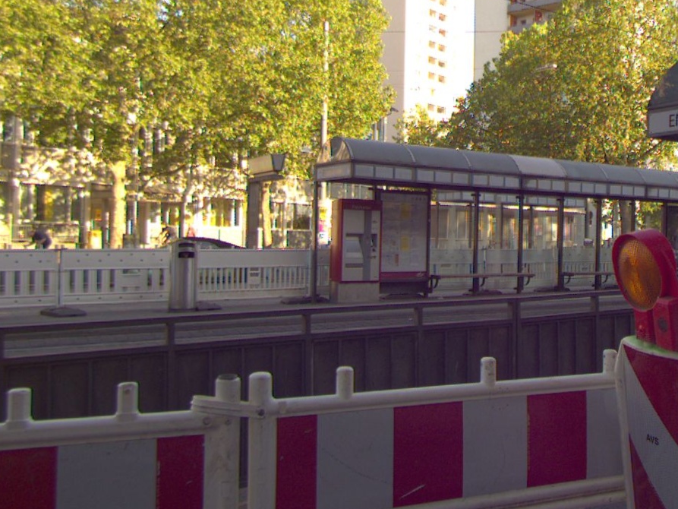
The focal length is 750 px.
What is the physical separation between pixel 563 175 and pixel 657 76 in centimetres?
892

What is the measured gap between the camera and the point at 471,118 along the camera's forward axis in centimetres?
5218

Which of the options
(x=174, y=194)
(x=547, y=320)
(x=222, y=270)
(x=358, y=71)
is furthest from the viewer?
(x=174, y=194)

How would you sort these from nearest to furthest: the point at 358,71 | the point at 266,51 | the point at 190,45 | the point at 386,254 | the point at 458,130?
the point at 386,254 < the point at 190,45 < the point at 266,51 < the point at 358,71 < the point at 458,130

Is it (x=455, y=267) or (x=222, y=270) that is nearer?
(x=222, y=270)

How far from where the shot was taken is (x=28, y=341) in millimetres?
10677

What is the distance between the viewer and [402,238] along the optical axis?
15902 mm

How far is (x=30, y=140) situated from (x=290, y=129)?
13807mm

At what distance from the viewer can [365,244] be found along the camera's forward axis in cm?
1495

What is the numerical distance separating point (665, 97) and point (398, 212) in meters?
8.99

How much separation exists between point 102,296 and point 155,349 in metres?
4.38

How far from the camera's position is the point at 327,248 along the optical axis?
15.0 metres

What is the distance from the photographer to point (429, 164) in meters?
14.3

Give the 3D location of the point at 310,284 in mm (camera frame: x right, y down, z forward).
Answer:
(-501, 562, 15309)

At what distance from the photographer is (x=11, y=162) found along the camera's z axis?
4081 centimetres

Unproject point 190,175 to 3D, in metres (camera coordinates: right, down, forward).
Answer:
(-9.02, -4.80, 49.24)

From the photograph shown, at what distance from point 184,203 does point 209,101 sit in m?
14.4

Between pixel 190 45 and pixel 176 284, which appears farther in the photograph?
pixel 190 45

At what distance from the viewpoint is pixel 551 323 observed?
39.3 feet

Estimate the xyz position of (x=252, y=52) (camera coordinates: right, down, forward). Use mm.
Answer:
(-3935, -9128, 36160)

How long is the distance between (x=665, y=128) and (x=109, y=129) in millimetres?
30814

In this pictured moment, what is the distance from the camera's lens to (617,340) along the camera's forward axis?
203 inches

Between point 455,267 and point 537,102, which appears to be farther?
point 537,102
